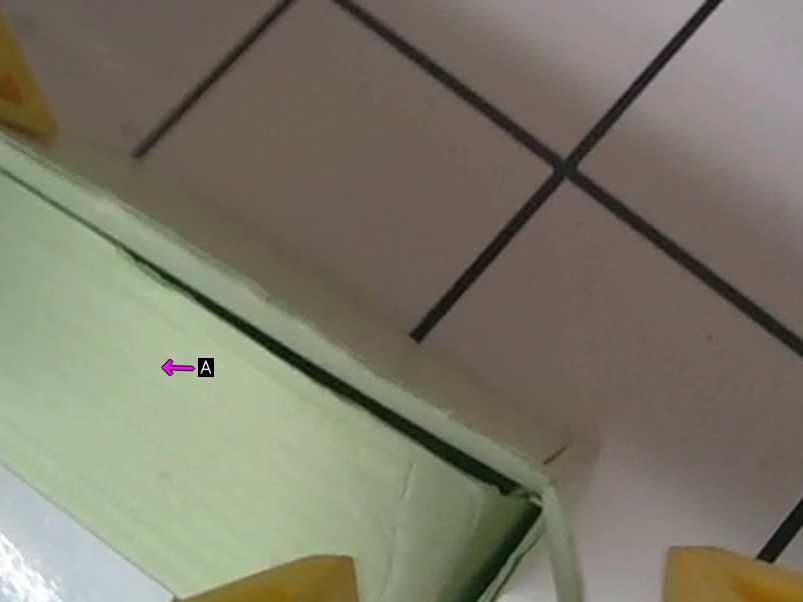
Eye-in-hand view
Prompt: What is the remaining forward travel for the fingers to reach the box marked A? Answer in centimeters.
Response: 4.8 cm

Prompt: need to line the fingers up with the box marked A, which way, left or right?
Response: left

